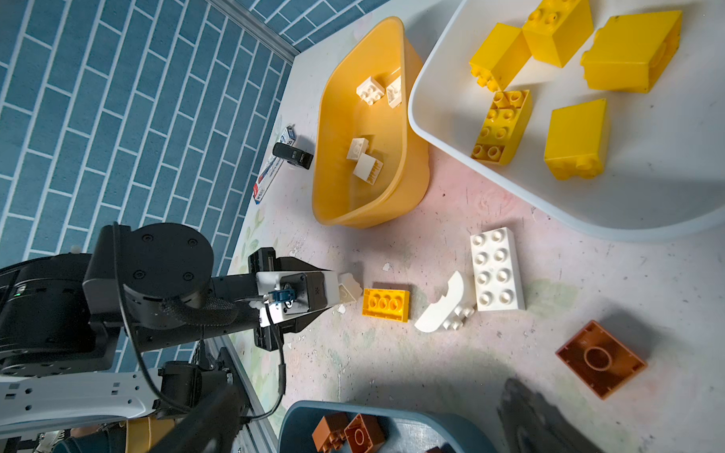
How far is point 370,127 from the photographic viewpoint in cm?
42.8

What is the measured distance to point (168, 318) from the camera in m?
0.178

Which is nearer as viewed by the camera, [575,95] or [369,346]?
[575,95]

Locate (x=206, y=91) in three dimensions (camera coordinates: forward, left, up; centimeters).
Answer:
(70.9, 40.1, 32.1)

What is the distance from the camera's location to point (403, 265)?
1.035 feet

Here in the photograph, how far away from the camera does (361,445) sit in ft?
0.883

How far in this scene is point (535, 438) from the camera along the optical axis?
2.81 inches

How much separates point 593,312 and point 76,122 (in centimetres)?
89.4

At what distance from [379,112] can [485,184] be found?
0.218 meters

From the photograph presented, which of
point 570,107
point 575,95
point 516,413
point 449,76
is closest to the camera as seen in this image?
point 516,413

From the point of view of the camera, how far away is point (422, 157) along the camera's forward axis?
301 mm

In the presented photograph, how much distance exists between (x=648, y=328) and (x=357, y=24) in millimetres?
614

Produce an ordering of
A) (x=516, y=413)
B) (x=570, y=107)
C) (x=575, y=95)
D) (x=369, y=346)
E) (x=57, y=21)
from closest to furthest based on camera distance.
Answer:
1. (x=516, y=413)
2. (x=570, y=107)
3. (x=575, y=95)
4. (x=369, y=346)
5. (x=57, y=21)

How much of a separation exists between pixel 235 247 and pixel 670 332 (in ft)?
2.871

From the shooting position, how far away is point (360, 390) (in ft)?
1.028

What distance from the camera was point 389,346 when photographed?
11.76 inches

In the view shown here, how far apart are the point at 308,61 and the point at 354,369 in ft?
2.260

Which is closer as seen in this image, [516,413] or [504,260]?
[516,413]

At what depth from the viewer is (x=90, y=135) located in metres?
0.594

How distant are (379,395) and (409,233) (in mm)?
175

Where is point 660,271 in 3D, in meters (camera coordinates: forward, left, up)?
(0.168, -0.189, -0.026)

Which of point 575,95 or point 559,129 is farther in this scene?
point 575,95

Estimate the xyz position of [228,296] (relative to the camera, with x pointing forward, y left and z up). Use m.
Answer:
(0.234, 0.118, -0.059)
